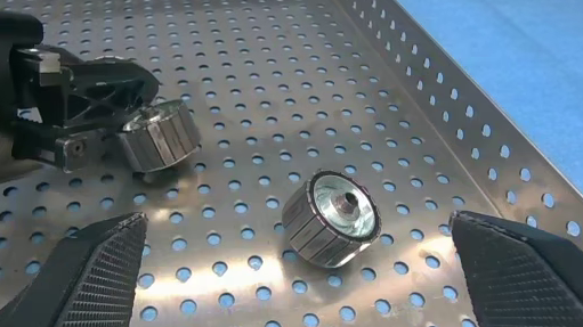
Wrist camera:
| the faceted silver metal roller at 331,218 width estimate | 4.3 cm |
